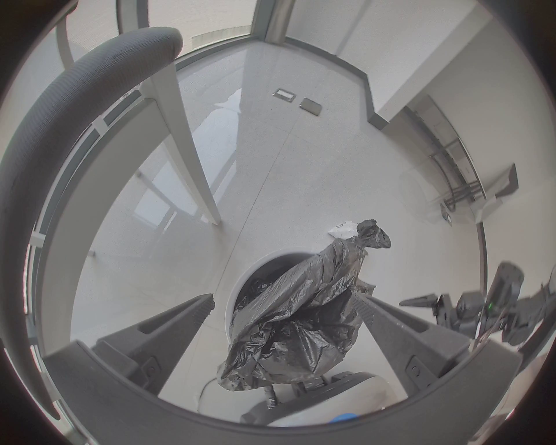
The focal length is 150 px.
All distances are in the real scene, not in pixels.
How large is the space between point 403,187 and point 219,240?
1061mm

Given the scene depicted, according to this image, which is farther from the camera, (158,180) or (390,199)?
(390,199)

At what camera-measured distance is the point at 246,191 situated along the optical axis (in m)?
0.50

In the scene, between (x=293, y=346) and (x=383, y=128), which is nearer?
(x=293, y=346)

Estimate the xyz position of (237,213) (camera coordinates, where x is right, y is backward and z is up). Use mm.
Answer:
(-131, -474, 31)

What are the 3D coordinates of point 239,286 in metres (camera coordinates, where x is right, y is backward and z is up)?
(-0.054, -0.201, -0.089)

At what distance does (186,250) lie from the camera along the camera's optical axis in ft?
1.33

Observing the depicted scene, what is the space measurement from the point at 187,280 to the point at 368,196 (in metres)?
0.80

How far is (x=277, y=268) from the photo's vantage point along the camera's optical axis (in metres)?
0.23

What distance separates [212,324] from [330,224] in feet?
1.70

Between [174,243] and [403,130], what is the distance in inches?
77.69

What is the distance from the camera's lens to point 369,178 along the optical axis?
680 mm

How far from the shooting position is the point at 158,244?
387mm

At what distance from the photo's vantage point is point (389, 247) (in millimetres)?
366

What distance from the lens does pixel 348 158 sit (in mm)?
676

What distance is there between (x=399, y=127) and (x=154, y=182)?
1936mm

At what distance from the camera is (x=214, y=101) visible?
0.58 metres

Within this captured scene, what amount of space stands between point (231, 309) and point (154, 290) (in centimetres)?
35.2

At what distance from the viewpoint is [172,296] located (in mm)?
360

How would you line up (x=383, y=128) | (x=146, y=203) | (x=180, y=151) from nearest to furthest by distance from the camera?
1. (x=180, y=151)
2. (x=146, y=203)
3. (x=383, y=128)

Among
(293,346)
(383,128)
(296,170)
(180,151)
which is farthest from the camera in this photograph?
(383,128)

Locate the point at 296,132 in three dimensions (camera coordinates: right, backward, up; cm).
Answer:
(8.9, -63.6, 42.5)

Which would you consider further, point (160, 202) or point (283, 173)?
point (283, 173)
